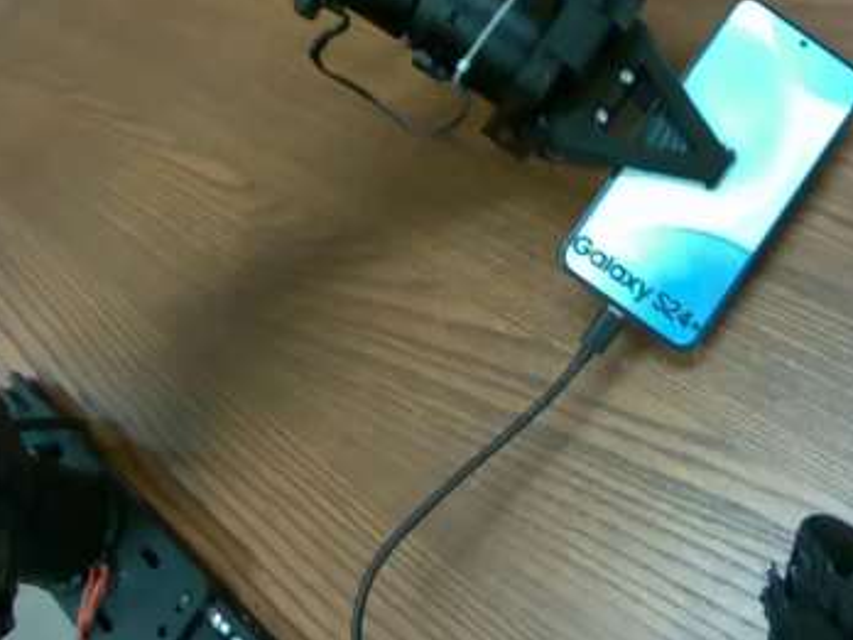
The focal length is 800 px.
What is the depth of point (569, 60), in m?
0.333
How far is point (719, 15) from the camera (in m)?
0.465
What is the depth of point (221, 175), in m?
0.591
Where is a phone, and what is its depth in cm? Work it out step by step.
Position in the image: (665, 243)
Opposite edges: (622, 307), (809, 37)
Apparent size = √((809 − 622)² + (307 − 37)²) = 328 px
Real size ≈ 15.1 cm
Depth = focal length × real size ÷ apparent size = 800 × 15.1 ÷ 328 = 36.8 cm
